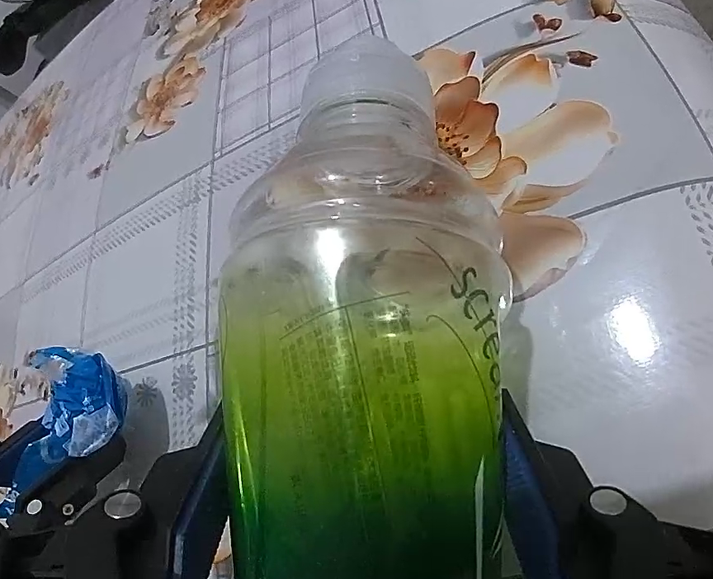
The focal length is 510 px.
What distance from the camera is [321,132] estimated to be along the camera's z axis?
127mm

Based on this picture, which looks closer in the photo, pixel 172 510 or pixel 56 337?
pixel 172 510

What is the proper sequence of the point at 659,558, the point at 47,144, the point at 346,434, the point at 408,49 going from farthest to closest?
the point at 47,144 → the point at 408,49 → the point at 346,434 → the point at 659,558

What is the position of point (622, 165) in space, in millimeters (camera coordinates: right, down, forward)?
(82, -38, 139)

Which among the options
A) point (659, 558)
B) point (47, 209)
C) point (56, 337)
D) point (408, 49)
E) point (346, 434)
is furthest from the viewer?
point (47, 209)

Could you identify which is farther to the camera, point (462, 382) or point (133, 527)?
point (462, 382)

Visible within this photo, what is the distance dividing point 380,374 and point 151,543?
0.171 ft

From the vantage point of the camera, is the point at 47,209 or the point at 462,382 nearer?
the point at 462,382

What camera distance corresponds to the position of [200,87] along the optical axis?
277 mm

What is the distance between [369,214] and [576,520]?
7.1cm

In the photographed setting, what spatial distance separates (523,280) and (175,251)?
0.16 meters

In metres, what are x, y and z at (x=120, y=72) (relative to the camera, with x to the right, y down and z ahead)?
(-0.194, -0.177, 0.359)

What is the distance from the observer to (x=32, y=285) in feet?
1.02

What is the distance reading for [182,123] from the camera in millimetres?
272

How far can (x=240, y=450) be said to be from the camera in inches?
3.86

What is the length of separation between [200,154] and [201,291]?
0.08m

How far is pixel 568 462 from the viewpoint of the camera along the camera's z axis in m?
0.09

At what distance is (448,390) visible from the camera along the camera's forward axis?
0.323ft

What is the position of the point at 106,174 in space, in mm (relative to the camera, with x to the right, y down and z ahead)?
(-166, -76, 302)

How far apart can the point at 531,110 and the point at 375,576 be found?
0.489 feet

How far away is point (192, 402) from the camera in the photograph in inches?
7.67

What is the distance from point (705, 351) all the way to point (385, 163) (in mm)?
97

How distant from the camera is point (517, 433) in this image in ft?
0.33
